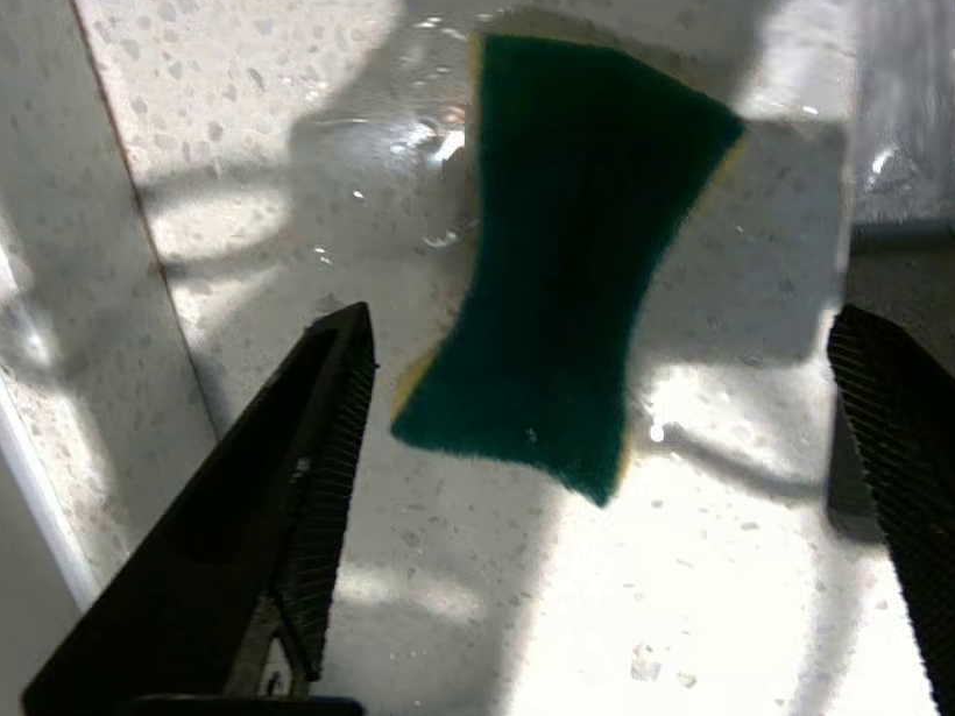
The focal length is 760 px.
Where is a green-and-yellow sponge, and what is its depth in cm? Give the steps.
Pixel: (563, 262)
Endpoints: (495, 459), (623, 54)
Span in the image = sqrt((623 - 495)^2 + (459 - 54)^2) = 425 px
Actual span ≈ 9.4 cm
Depth = focal length * actual span / span in the image = 760 * 9.4 / 425 = 16.8 cm
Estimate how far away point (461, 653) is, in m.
0.236
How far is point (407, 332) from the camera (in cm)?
19.0
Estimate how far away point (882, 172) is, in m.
0.367
